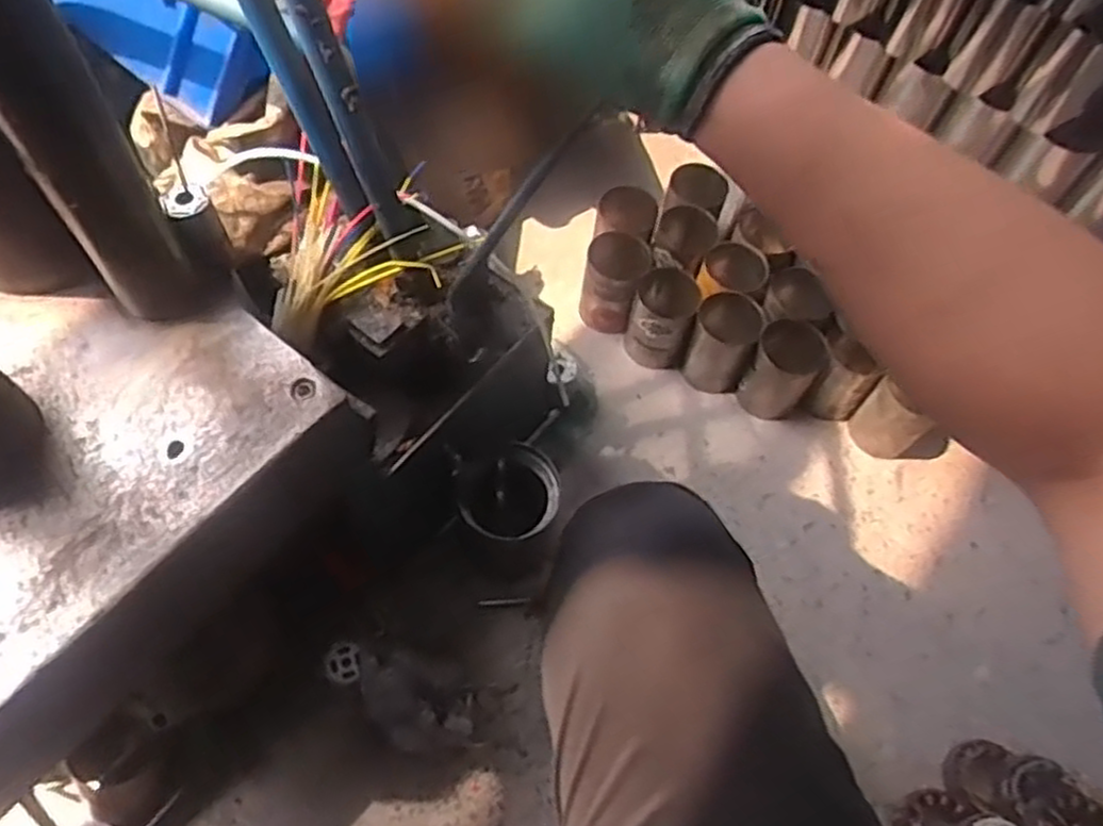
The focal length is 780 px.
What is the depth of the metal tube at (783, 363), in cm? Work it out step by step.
Edge pixels: (808, 323), (764, 419)
Real span ≈ 15.1 cm
Span in pixels = sqrt((808 - 764)^2 + (419 - 323)^2) = 106 px
Depth = focal length * real span / span in pixels = 780 * 15.1 / 106 = 111.1 cm
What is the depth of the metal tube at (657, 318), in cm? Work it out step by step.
Edge pixels: (678, 268), (645, 367)
Real span ≈ 15.6 cm
Span in pixels = sqrt((678 - 645)^2 + (367 - 268)^2) = 104 px
Depth = focal length * real span / span in pixels = 780 * 15.6 / 104 = 117.0 cm
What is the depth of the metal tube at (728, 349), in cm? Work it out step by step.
Edge pixels: (738, 294), (708, 393)
Real span ≈ 15.3 cm
Span in pixels = sqrt((738 - 708)^2 + (393 - 294)^2) = 103 px
Depth = focal length * real span / span in pixels = 780 * 15.3 / 103 = 115.9 cm
